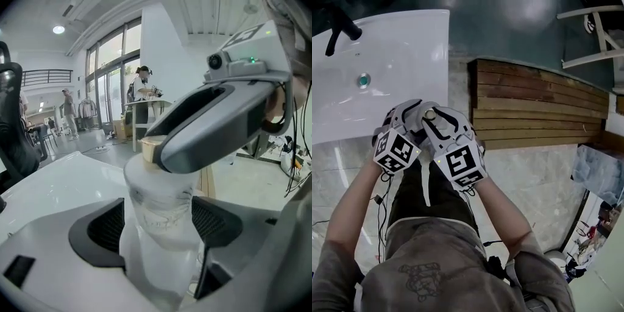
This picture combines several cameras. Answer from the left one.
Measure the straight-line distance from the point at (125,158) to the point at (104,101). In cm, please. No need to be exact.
346 centimeters
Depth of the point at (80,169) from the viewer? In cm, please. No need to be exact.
23 centimeters
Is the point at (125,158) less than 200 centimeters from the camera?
yep
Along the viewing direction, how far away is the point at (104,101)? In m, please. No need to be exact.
3.27 meters
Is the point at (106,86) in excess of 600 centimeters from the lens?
nope
